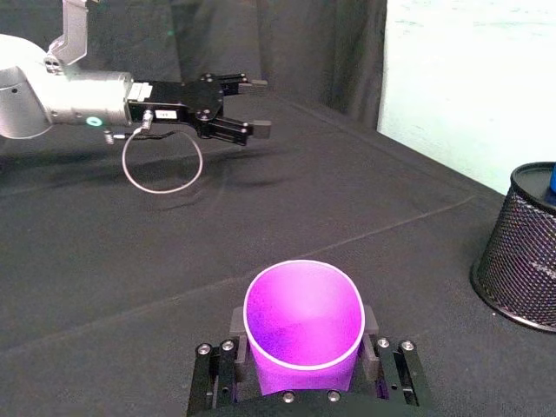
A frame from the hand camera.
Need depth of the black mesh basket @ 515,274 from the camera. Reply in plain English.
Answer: The range from the camera to the black mesh basket @ 515,274 is 24.6 centimetres.
